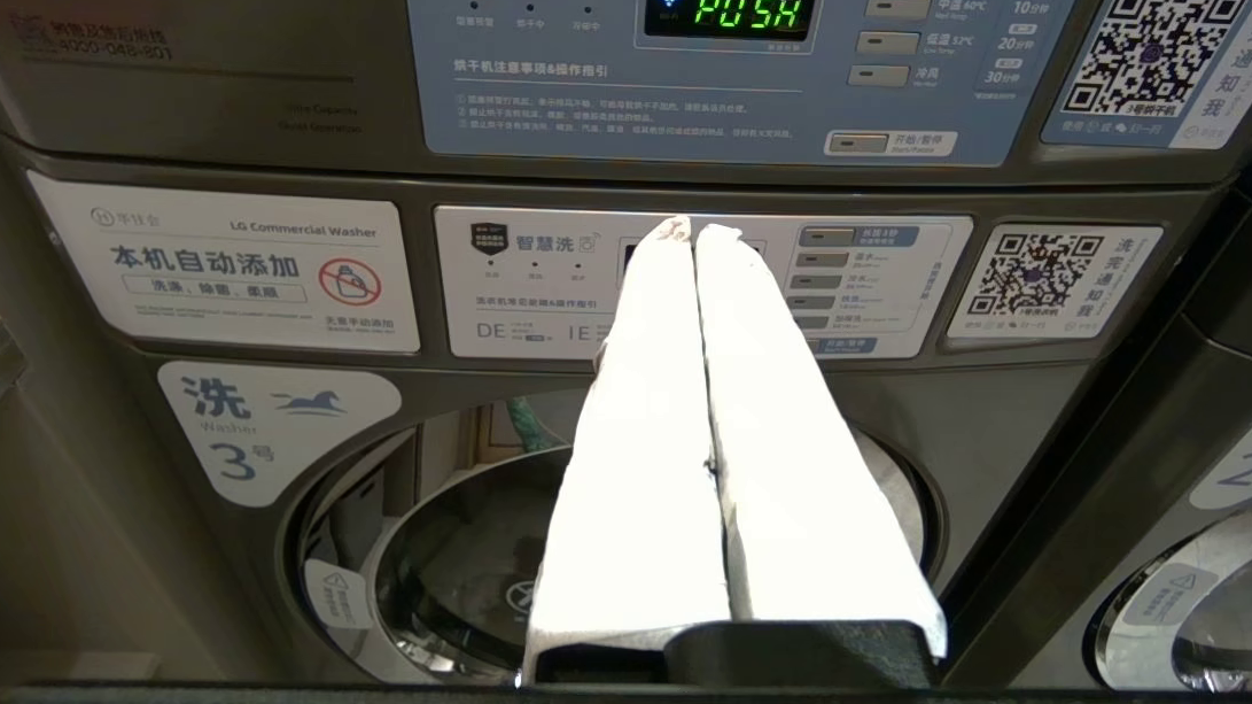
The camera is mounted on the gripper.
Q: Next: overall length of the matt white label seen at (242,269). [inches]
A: 7.4 inches
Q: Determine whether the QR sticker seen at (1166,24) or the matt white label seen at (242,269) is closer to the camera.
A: the QR sticker
